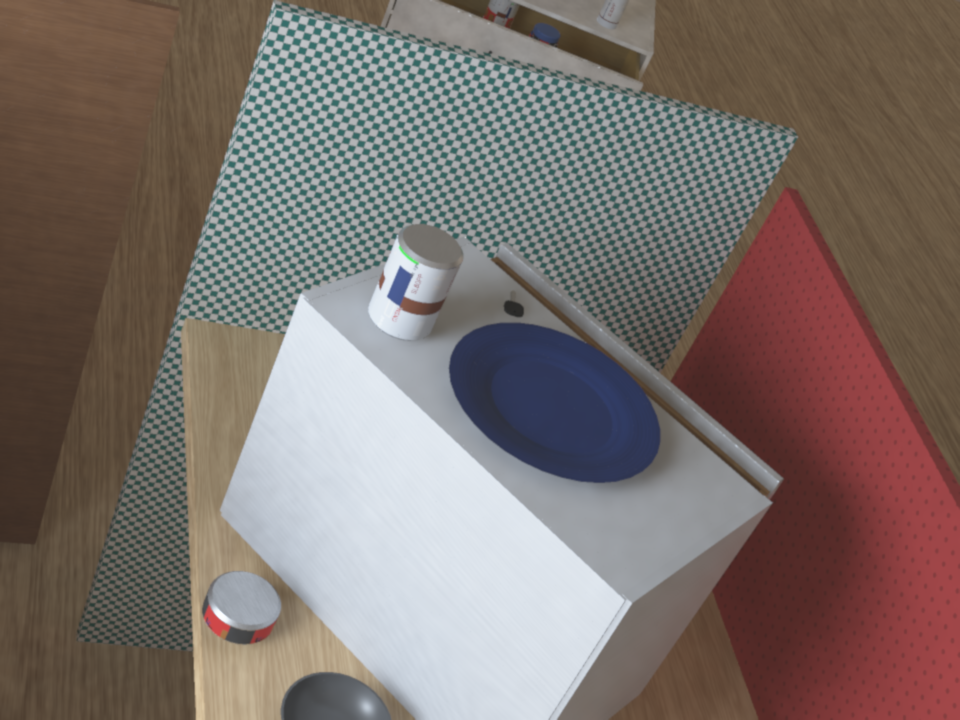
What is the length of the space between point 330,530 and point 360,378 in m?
0.207

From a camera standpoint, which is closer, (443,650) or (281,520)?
(443,650)

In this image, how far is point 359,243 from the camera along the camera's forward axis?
6.752 ft

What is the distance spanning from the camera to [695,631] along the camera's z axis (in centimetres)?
199.2

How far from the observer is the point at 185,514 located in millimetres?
2358

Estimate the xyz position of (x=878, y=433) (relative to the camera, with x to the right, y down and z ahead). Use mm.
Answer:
(489, 90, 1856)

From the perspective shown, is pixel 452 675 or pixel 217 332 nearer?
pixel 452 675

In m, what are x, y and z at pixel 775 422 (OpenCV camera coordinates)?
(0.405, 0.086, 2.073)

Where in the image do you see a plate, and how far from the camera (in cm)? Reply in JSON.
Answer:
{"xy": [554, 402], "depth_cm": 165.1}

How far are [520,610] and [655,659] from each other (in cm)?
29.6

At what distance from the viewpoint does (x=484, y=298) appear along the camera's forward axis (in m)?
1.759

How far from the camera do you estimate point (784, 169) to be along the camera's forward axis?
483.2cm

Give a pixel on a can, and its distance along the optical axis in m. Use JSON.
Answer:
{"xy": [415, 282], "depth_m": 1.590}

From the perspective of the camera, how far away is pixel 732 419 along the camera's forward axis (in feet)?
7.150

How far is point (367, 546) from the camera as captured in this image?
1.684m

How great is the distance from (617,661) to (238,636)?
0.424 meters

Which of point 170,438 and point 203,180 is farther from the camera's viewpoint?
point 203,180

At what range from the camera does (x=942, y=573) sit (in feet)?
5.597

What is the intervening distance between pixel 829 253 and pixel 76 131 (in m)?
1.046
